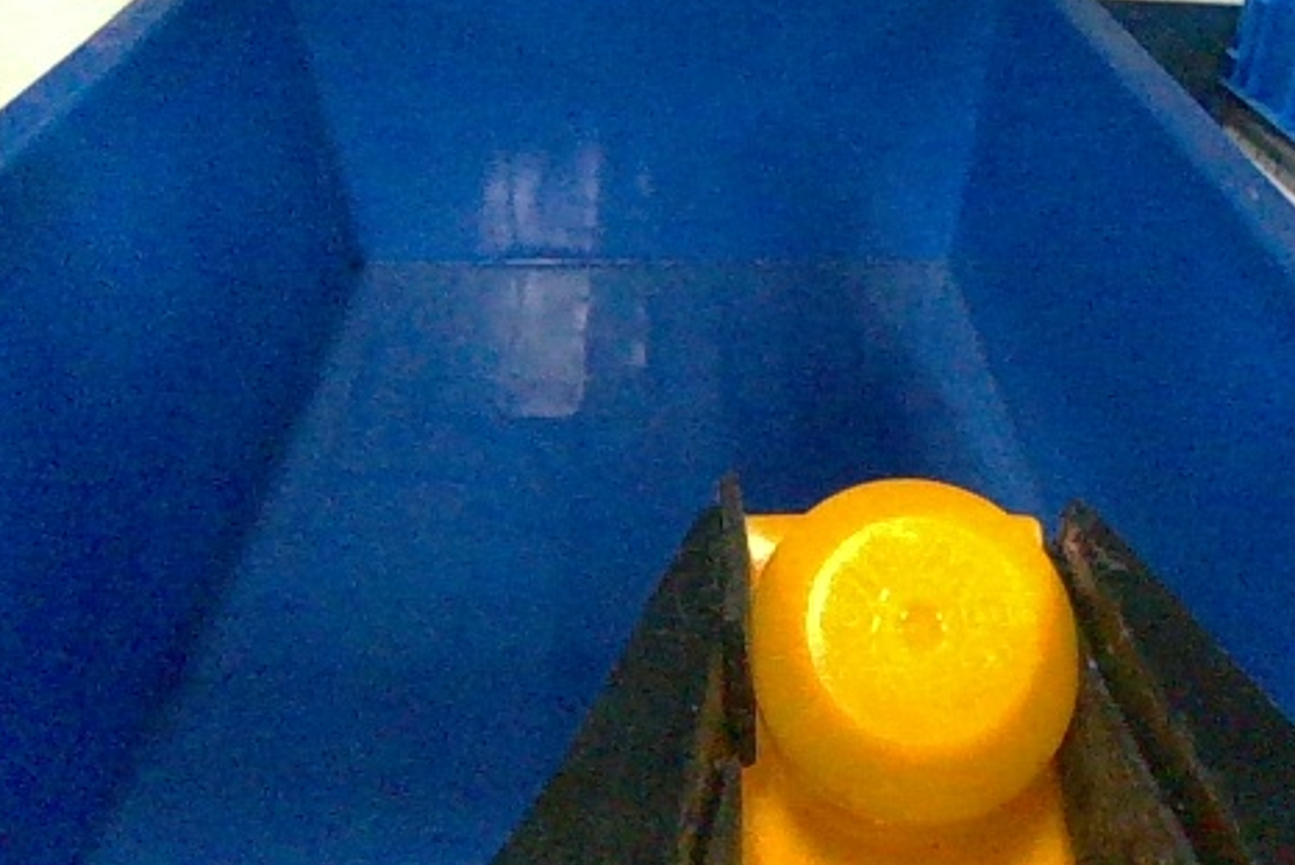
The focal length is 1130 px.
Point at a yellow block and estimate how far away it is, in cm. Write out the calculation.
Position in the image: (915, 649)
Endpoints: (760, 712), (1071, 712)
Span in pixels = 1071 - 760 = 311 px
Actual span ~ 2.3 cm
Distance = focal length * actual span / span in pixels = 1130 * 2.3 / 311 = 8.4 cm
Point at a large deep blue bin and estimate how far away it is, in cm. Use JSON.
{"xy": [334, 337], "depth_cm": 52.3}
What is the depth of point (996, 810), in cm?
8.2
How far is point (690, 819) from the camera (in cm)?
6.8
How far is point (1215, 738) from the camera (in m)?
0.070
